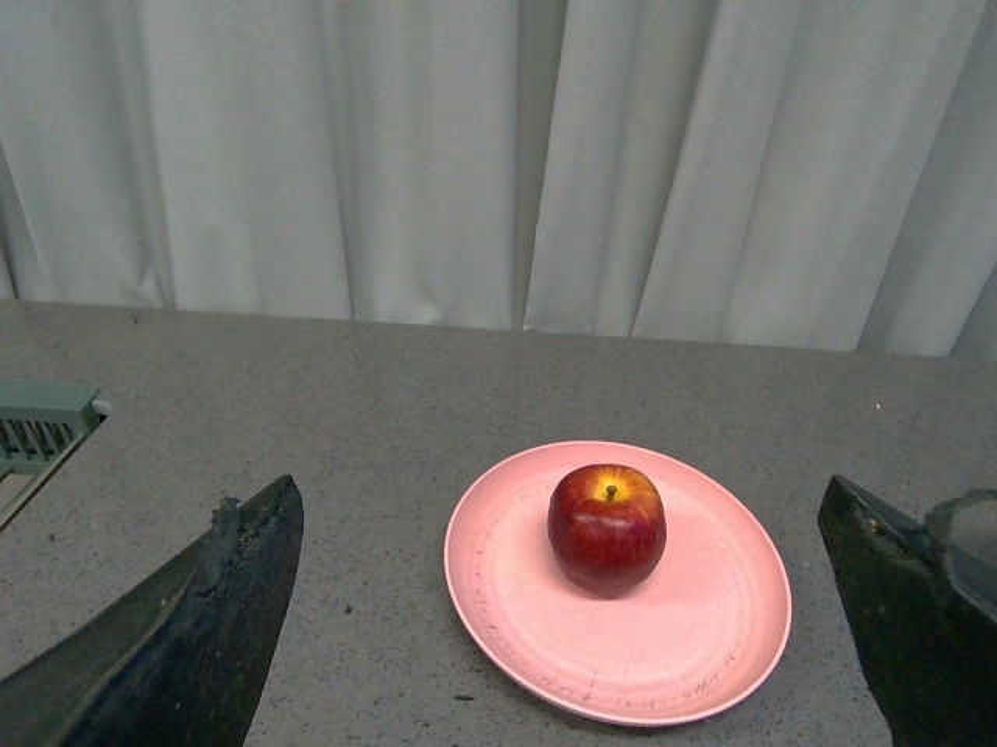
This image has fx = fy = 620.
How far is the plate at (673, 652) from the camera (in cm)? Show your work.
Real size ≈ 22.2 cm
Edge pixels: (458, 504), (776, 662)
Size in the image = √((776 − 458)² + (662 − 504)²) = 355 px
Depth = focal length × real size / size in the image = 620 × 22.2 / 355 = 38.8 cm
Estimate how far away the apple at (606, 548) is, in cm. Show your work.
Real size ≈ 8.4 cm
Edge pixels: (606, 464), (606, 596)
Size in the image = 596 − 464 = 132 px
Depth = focal length × real size / size in the image = 620 × 8.4 / 132 = 39.5 cm
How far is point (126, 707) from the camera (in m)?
0.06
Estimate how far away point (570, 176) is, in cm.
61.1
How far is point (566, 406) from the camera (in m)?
0.60
